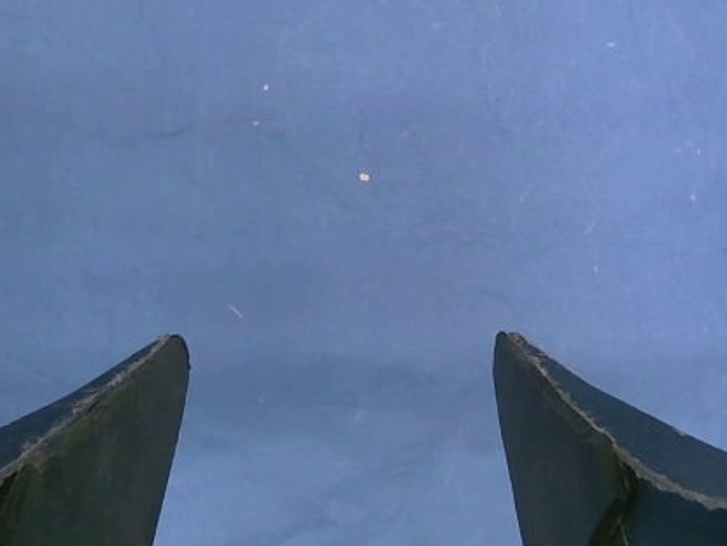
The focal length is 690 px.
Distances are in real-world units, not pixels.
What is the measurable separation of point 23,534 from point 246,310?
17.5 cm

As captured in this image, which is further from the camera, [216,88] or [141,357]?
[216,88]

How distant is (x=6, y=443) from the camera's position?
9.1cm

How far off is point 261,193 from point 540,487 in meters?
0.16

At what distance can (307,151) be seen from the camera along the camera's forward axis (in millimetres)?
247

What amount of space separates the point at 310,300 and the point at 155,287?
0.06 metres

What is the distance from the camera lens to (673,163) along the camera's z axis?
11.39 inches

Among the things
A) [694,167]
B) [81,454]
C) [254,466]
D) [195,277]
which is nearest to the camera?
[81,454]

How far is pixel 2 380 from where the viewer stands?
23.6 cm

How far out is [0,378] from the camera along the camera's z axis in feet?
0.77

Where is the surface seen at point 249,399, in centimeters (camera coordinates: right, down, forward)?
(-4.3, 4.8, 26.3)

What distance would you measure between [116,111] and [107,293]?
62 mm

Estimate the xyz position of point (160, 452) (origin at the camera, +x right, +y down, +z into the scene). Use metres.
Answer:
(-0.038, 0.033, 0.131)

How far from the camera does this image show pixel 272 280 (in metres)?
0.25

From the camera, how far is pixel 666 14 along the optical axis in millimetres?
274

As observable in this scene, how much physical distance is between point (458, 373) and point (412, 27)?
0.456 feet

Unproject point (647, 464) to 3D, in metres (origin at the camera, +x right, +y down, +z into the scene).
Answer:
(0.032, 0.022, 0.078)

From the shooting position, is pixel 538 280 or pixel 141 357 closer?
pixel 141 357

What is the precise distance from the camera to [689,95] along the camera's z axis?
0.28m

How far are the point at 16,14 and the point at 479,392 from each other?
8.67 inches

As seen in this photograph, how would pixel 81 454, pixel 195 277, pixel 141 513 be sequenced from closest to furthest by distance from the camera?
pixel 81 454
pixel 141 513
pixel 195 277

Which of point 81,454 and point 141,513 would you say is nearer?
point 81,454

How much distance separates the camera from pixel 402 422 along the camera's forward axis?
0.28m
